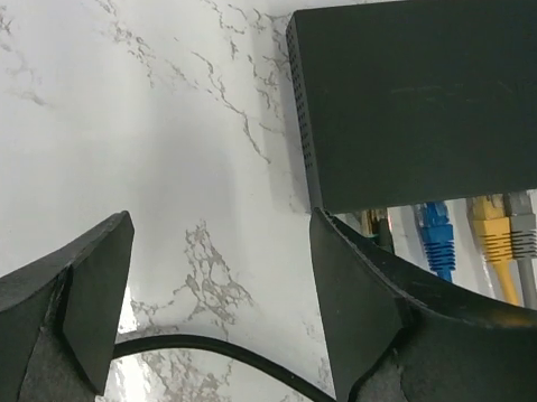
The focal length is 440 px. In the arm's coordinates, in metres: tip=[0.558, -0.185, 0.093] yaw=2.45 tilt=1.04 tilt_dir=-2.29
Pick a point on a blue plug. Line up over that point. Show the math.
Blue plug: pixel (433, 217)
Going straight down, the gripper lands at: (214, 229)
Gap right in the image ≈ 0.107 m
Gap up in the image ≈ 0.004 m
Image right, in the arm's axes = (cos(yaw), sin(yaw)) = (cos(2.45), sin(2.45)) = (-0.770, 0.638)
Image up, in the arm's axes = (-sin(yaw), cos(yaw)) = (-0.638, -0.770)
Move = gap right × image right + gap up × image up = 0.107 × (-0.770, 0.638) + 0.004 × (-0.638, -0.770) = (-0.085, 0.065) m
Goal = tip + move = (0.558, -0.185) + (-0.085, 0.065) = (0.473, -0.120) m
Length of the move = √((-0.085)² + 0.065²) = 0.107 m
Lined up to begin with (within 0.02 m)? 0.107 ≥ 0.02, so no
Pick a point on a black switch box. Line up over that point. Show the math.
Black switch box: pixel (440, 99)
Going straight down, the gripper lands at: (214, 229)
Gap right in the image ≈ 0.107 m
Gap up in the image ≈ 0.060 m
Image right, in the arm's axes = (cos(yaw), sin(yaw)) = (cos(2.45), sin(2.45)) = (-0.770, 0.638)
Image up, in the arm's axes = (-sin(yaw), cos(yaw)) = (-0.638, -0.770)
Move = gap right × image right + gap up × image up = 0.107 × (-0.770, 0.638) + 0.060 × (-0.638, -0.770) = (-0.121, 0.022) m
Goal = tip + move = (0.558, -0.185) + (-0.121, 0.022) = (0.437, -0.163) m
Length of the move = √((-0.121)² + 0.022²) = 0.123 m
Lined up to begin with (within 0.02 m)? 0.123 ≥ 0.02, so no
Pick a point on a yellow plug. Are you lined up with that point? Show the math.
Yellow plug: pixel (490, 220)
Going straight down, the gripper lands at: (214, 229)
Gap right in the image ≈ 0.134 m
Gap up in the image ≈ 0.003 m
Image right, in the arm's axes = (cos(yaw), sin(yaw)) = (cos(2.45), sin(2.45)) = (-0.770, 0.638)
Image up, in the arm's axes = (-sin(yaw), cos(yaw)) = (-0.638, -0.770)
Move = gap right × image right + gap up × image up = 0.134 × (-0.770, 0.638) + 0.003 × (-0.638, -0.770) = (-0.105, 0.083) m
Goal = tip + move = (0.558, -0.185) + (-0.105, 0.083) = (0.453, -0.102) m
Length of the move = √((-0.105)² + 0.083²) = 0.134 m
Lined up (within 0.02 m)? 0.134 ≥ 0.02, so no
